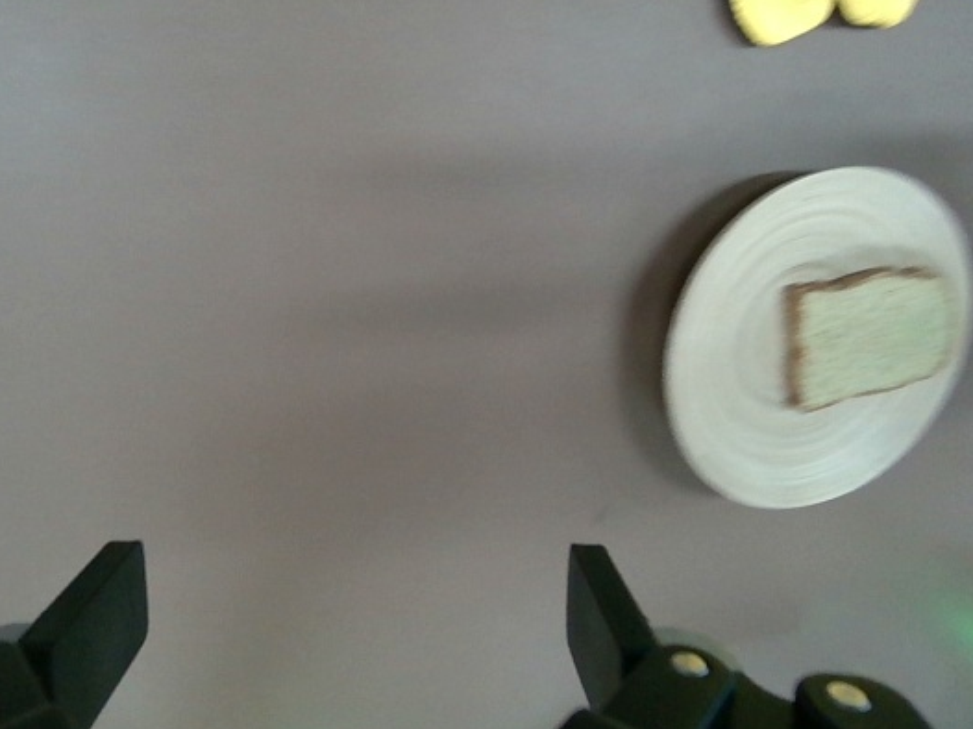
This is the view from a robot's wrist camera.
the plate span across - 30.3 cm
